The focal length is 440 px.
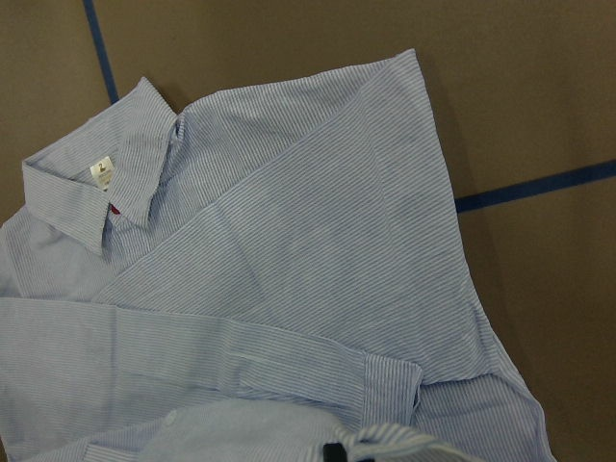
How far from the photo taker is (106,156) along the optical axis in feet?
1.29

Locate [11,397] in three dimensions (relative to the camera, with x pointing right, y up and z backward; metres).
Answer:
(-0.320, -0.181, -0.475)

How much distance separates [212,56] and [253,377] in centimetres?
26.1

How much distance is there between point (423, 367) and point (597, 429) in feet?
0.38

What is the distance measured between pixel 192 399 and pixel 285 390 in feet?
0.30

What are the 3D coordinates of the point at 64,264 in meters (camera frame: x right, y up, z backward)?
(-0.235, -0.033, -0.426)

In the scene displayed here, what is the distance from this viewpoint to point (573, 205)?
0.914ft

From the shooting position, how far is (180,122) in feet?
1.20

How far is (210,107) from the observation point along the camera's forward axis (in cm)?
35.3

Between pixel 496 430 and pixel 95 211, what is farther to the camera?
pixel 95 211

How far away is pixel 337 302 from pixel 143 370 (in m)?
0.20

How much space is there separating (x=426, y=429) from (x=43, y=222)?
0.39 metres

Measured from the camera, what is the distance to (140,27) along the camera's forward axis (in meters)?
0.37

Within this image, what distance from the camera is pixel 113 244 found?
404 millimetres

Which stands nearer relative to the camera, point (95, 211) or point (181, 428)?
point (181, 428)

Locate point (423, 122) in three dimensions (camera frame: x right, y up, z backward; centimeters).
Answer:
(7.5, 7.0, -29.2)

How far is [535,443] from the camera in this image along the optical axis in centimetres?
29.7

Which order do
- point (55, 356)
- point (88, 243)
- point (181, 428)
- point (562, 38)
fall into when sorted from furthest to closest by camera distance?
point (55, 356) > point (88, 243) > point (181, 428) > point (562, 38)

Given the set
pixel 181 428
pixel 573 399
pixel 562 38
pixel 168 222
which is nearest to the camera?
pixel 562 38

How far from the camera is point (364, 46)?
0.31 metres

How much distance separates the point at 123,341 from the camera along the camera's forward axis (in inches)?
16.14

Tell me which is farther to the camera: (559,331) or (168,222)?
(168,222)

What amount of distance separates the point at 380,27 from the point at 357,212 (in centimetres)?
12.7
